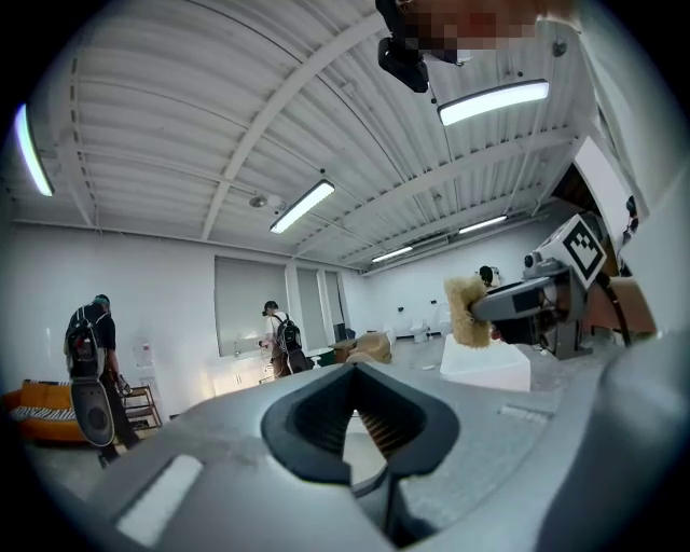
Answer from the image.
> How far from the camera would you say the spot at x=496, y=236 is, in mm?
About 3234 millimetres
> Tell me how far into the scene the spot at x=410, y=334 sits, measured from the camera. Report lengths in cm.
About 449.4 centimetres
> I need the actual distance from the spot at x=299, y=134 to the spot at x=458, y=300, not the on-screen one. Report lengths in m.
About 1.761 metres
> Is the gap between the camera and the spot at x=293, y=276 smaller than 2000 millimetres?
No
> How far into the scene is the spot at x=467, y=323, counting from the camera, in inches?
About 6.6 inches
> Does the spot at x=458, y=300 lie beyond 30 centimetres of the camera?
No
